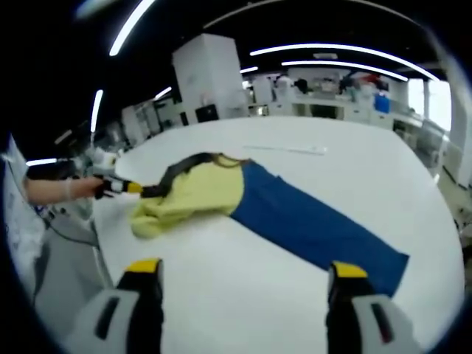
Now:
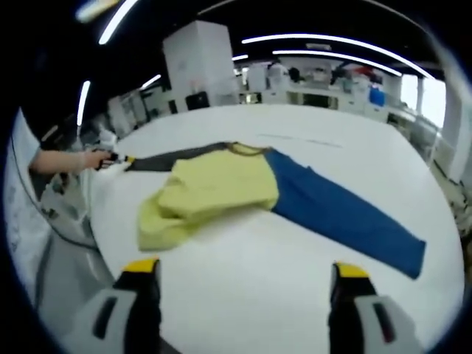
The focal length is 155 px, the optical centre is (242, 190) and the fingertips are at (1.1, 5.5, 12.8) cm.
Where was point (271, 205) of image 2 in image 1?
[229, 211]
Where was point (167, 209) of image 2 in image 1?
[148, 210]
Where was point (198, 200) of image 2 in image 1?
[173, 203]
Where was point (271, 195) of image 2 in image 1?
[233, 202]
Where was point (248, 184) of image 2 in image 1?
[217, 192]
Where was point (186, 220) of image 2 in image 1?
[159, 219]
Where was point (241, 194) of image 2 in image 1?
[207, 200]
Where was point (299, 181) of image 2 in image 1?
[264, 189]
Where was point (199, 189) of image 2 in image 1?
[178, 195]
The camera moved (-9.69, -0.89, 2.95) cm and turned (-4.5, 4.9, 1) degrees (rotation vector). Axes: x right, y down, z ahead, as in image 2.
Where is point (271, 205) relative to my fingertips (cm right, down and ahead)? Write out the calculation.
Match in image 1: (229, 211)
Lens distortion: small
With the camera's turn undone = (229, 211) rotated by (4.5, -4.9, -1) degrees = (216, 199)
Shift in x = 216 − 271 = -55 px
Pixels from centre = 216 − 242 = -26 px
Depth = (focal length × move right − pixels from centre × move ahead) ÷ shift = (155 × (-9.69) − (-26) × 2.95) ÷ (-55) = (-1501.95 − (-76.7)) ÷ (-55) = -1425.25 ÷ (-55) = 25.9 cm
Right of the camera = (x − centre x) × depth ÷ focal length = (271 − 242) × 25.9 ÷ 155 = 4.8 cm
Down from the camera = (y − centre y) × depth ÷ focal length = (205 − 190) × 25.9 ÷ 155 = 2.5 cm
Offset = (right, down, depth) − fingertips = (4.8, 2.5, 25.9) − (1.1, 5.5, 12.8) = (3.7, -3.0, 13.1) cm
Between the fingers? no
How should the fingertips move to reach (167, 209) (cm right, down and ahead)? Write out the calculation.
Match in image 1: (148, 210)
Lens distortion: too large to triangulate
Depth ≈ 24.0 cm
Right of the camera ≈ -12.7 cm
Down from the camera ≈ 3.3 cm
Offset = (right, down, depth) − fingertips = (-12.7, 3.3, 24.0) − (1.1, 5.5, 12.8) = (-13.8, -2.2, 11.2) cm
Between the fingers? no
